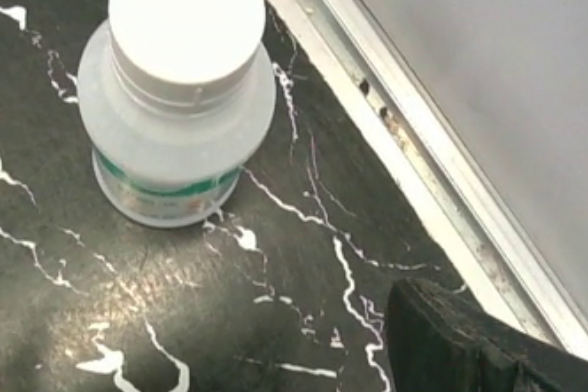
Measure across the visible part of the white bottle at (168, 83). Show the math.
True size ≈ 4.4 cm
Opposite edges: (78, 96), (271, 70)
Apparent size = √((271 - 78)² + (96 - 70)²) = 195 px
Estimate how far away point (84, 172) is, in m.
0.219
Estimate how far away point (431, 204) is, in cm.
23.5
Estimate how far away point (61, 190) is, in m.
0.216
